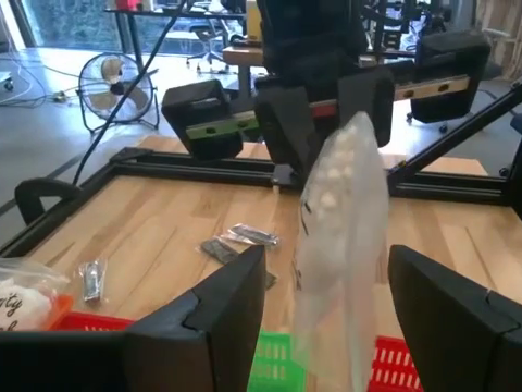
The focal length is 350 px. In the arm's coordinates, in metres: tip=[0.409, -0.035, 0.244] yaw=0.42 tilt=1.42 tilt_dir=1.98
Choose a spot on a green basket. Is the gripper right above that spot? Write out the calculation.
Green basket: pixel (275, 371)
Going straight down, the gripper lands at: (329, 313)
Gap right in the picture ≈ -0.028 m
Gap up in the picture ≈ 0.119 m (measured in the arm's xy plane; from this camera angle, the point appears below the landing spot)
Picture right, in the arm's axes = (cos(yaw), sin(yaw)) = (cos(0.42), sin(0.42)) = (0.913, 0.408)
Picture up, in the arm's axes = (-sin(yaw), cos(yaw)) = (-0.408, 0.913)
Move = gap right × picture right + gap up × picture up = -0.028 × (0.913, 0.408) + 0.119 × (-0.408, 0.913) = (-0.074, 0.097) m
Target = tip + move = (0.409, -0.035) + (-0.074, 0.097) = (0.335, 0.062) m
Distance to move = √((-0.074)² + 0.097²) = 0.122 m
Lined up (within 0.02 m)? 0.122 ≥ 0.02, so no
